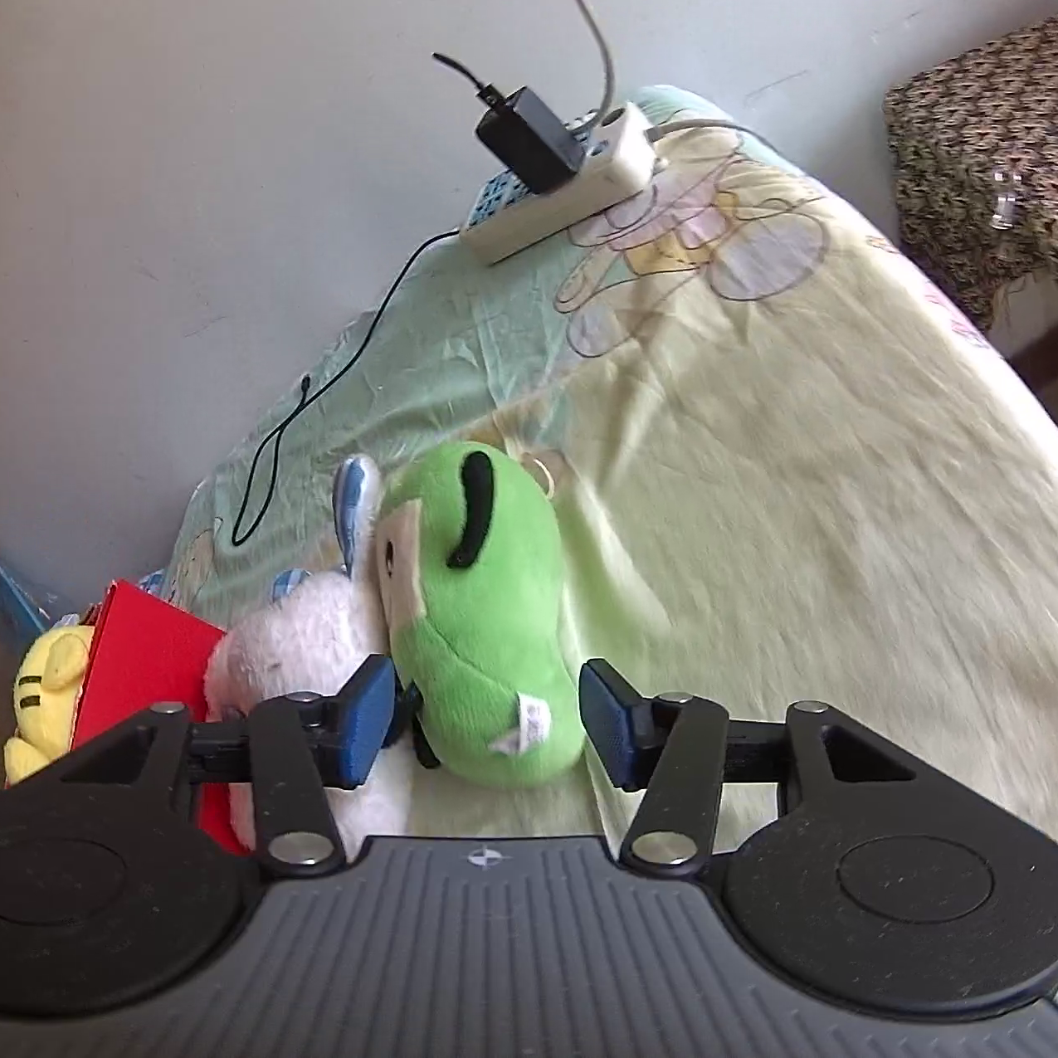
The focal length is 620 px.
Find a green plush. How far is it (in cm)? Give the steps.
Position in the image: (470, 568)
Edges: (454, 443), (499, 786)
Span in pixels = sqrt((499 - 454)^2 + (786 - 443)^2) = 346 px
True span ≈ 12.2 cm
Distance = focal length * true span / span in pixels = 620 * 12.2 / 346 = 21.9 cm
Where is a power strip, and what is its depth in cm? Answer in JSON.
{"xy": [508, 216], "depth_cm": 41.2}
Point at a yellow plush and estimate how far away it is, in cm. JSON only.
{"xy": [51, 674], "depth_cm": 25.0}
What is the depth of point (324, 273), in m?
0.590
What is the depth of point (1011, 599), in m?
0.125
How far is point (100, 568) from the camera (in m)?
0.909
